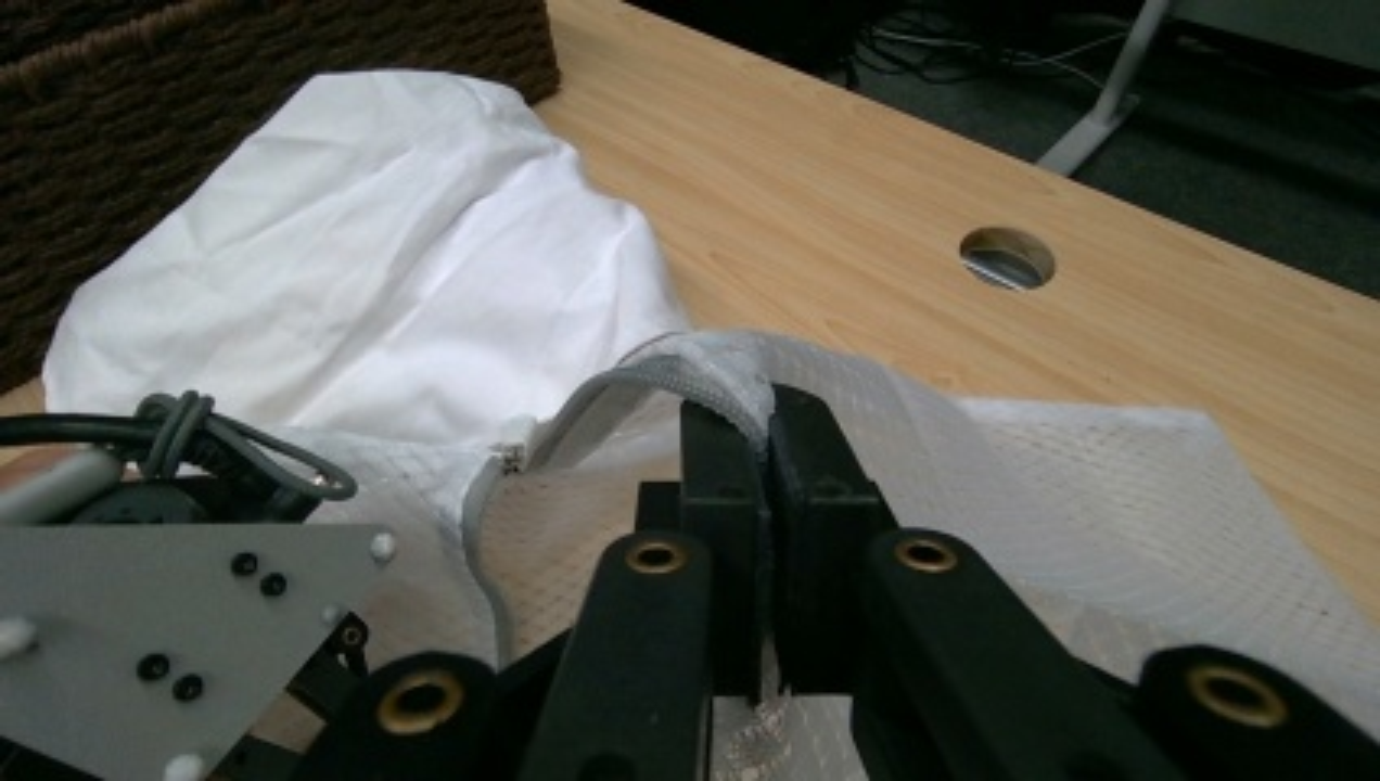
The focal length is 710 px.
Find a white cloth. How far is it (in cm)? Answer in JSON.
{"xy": [395, 278], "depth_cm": 29.4}
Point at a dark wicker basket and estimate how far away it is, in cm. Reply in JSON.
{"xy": [141, 79], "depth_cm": 31.0}
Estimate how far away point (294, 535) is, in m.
0.14
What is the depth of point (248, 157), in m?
0.30
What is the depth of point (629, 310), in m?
0.29
